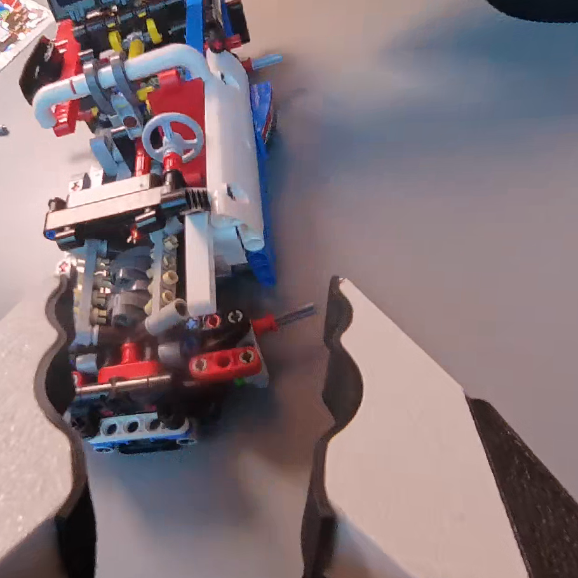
<question>Quick one: depth of the partly built lego car @ [159, 205], in metres? Round it.</question>
<answer>0.17</answer>
<question>Range to point [416, 103], in metres? Round it.</question>
<answer>0.26</answer>
<question>How far is the grey counter @ [516, 245] from where the picture was taken, in metres? Round it.</question>
<answer>0.21</answer>
<question>What is the distance between the camera and point [136, 46], in metres? Round it.</question>
<answer>0.22</answer>
<question>Distance, the grey counter @ [516, 245] to the partly built lego car @ [159, 205], in metres? Round it.</question>
<answer>0.13</answer>
<question>In three-dimensional space, how far apart are point [136, 46] and point [458, 263], in metres? Round it.</question>
<answer>0.16</answer>
<question>the depth at point [469, 133], in metres? Round it.</question>
<answer>0.24</answer>
<question>Which is the far one, point [554, 60] or point [458, 263]?</question>
<answer>point [554, 60]</answer>
